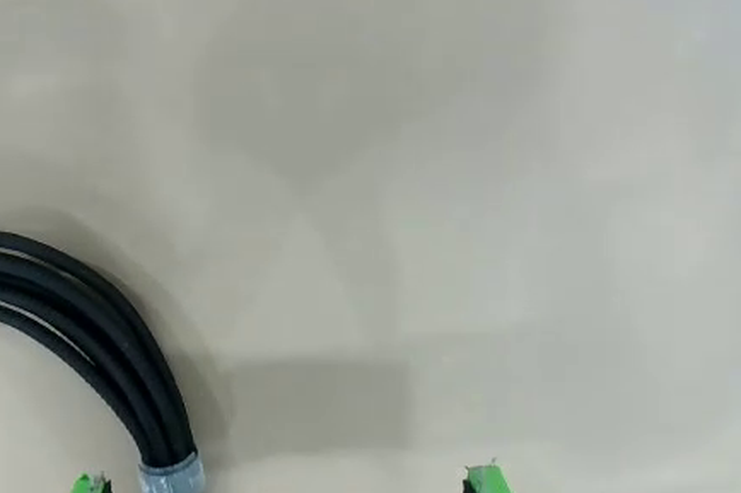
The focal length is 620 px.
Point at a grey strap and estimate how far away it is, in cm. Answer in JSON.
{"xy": [168, 488], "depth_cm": 16.1}
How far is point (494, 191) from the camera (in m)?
0.156
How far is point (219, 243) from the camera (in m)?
0.157
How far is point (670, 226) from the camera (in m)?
0.161
